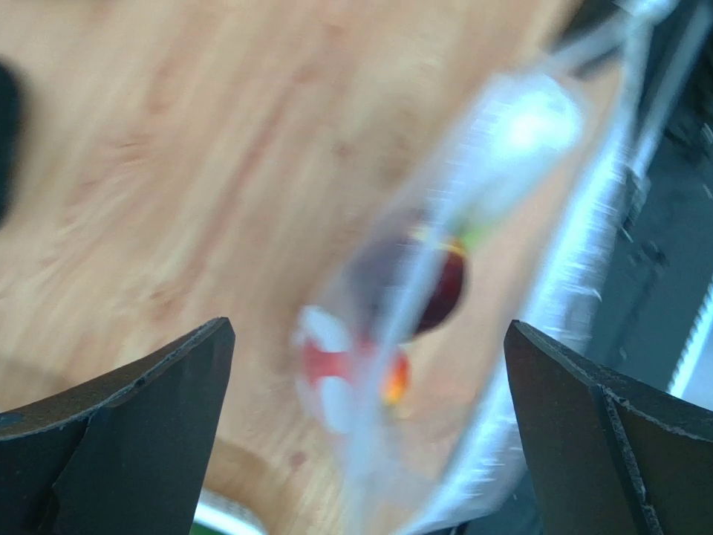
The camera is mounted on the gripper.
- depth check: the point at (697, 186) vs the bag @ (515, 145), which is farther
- The point at (697, 186).
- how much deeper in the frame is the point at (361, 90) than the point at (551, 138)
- ~8.2in.
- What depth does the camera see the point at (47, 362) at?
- ~15.3in.
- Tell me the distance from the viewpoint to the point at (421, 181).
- ~16.7in.
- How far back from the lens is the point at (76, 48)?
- ~16.2in.
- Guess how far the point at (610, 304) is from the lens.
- ~16.7in.
